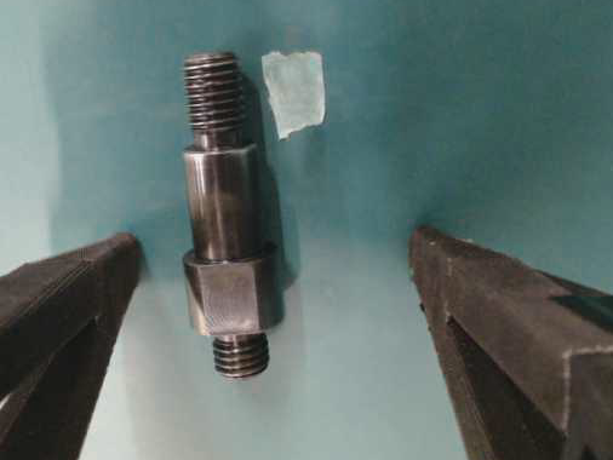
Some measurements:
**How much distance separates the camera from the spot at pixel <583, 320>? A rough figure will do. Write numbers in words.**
one hundred millimetres

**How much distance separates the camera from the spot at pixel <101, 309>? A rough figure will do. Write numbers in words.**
one hundred forty-seven millimetres

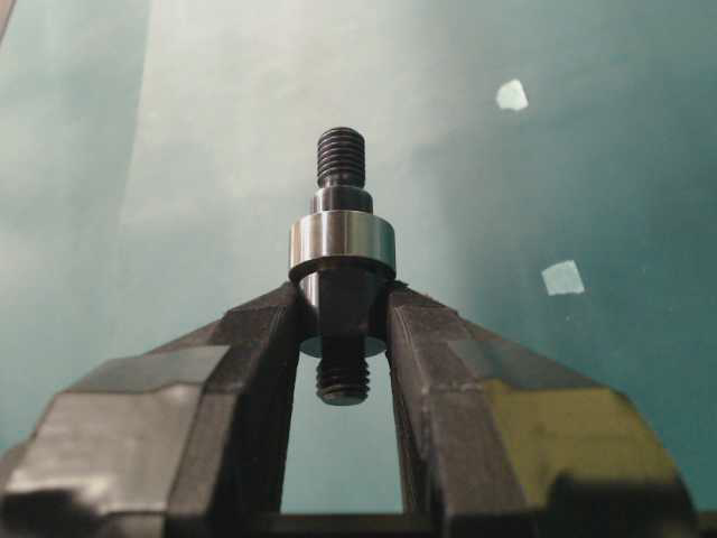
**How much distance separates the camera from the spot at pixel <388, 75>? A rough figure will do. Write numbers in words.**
two hundred sixty-seven millimetres

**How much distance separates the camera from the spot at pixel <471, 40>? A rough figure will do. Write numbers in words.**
two hundred sixty-one millimetres

